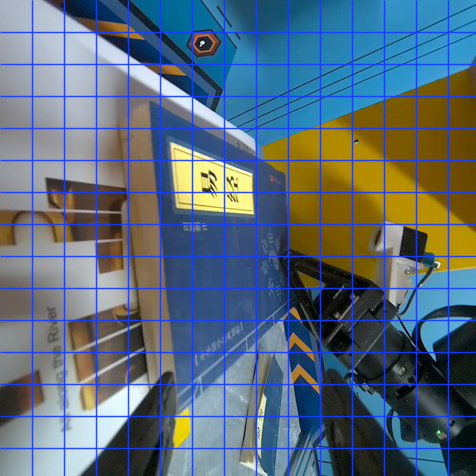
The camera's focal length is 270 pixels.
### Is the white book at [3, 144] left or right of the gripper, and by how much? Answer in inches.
Left 3.2 in.

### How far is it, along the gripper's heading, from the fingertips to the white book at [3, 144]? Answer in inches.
1.3 in.

